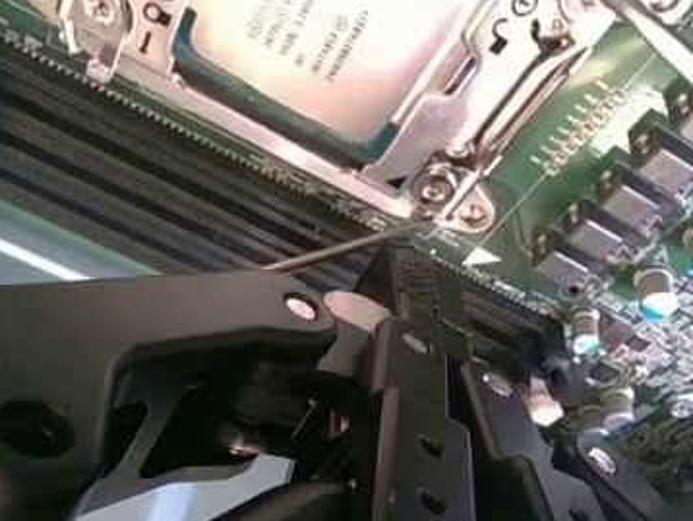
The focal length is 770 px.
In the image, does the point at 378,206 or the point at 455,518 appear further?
the point at 378,206

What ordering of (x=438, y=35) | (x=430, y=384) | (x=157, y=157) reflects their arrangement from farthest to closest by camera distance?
(x=157, y=157) → (x=438, y=35) → (x=430, y=384)

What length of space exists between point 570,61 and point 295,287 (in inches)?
2.46

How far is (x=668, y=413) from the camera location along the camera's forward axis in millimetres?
200

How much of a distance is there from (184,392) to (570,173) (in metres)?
0.091

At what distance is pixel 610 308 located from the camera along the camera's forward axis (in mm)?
178

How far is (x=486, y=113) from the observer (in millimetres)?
142

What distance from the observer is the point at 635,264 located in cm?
16.8

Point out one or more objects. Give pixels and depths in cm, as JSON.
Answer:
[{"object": "cpu cover", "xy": [432, 99], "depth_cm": 13.9}]

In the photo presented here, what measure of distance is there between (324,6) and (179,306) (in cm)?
6.0

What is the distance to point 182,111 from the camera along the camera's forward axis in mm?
154

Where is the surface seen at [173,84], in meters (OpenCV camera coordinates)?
(-0.032, -0.033, 0.148)

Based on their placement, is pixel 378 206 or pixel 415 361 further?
pixel 378 206

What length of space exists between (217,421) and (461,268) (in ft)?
0.282

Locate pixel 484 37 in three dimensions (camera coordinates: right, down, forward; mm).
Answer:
(23, -37, 131)

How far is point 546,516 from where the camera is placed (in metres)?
0.087

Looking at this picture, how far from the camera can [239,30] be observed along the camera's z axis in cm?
13.6

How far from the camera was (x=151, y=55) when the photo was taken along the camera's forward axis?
0.467ft
